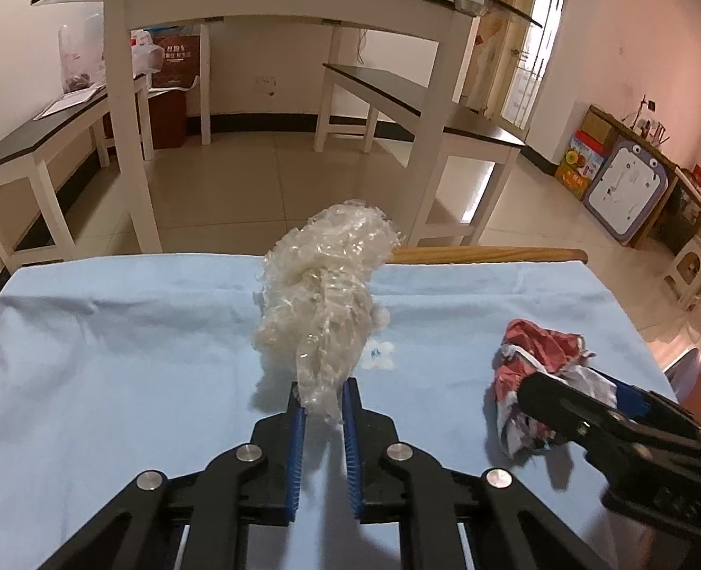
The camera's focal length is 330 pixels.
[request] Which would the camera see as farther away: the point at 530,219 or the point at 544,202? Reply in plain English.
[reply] I'd go with the point at 544,202.
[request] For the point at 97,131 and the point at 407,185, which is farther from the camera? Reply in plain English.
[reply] I'd go with the point at 97,131.
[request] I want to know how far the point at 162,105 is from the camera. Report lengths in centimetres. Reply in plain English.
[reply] Close to 117.8 centimeters.
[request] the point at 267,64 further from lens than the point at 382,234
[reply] Yes
